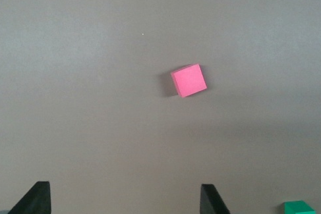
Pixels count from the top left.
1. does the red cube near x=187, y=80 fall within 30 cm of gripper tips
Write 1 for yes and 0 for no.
0
